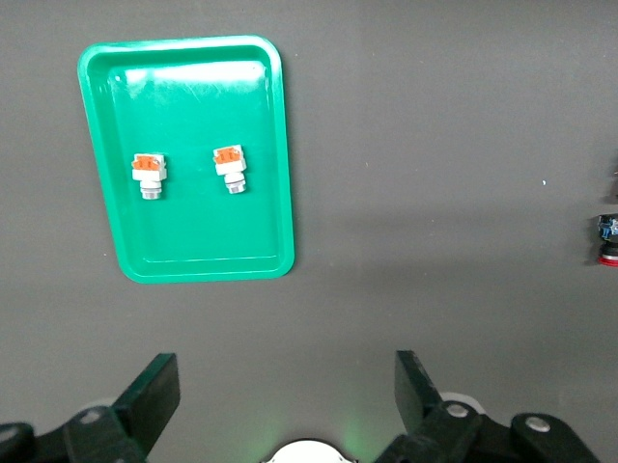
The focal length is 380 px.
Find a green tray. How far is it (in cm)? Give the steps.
Location: (181, 98)
Opposite edges: (177, 39), (194, 281)
Apparent span = √((194 - 177)² + (281 - 39)²) = 243 px
Real span ≈ 33.3 cm
Distance from the camera = focal length · real span / apparent span = 380 · 33.3 / 243 = 52.1 cm
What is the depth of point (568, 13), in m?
0.48
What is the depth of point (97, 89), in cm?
49.2
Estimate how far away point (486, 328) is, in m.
0.62
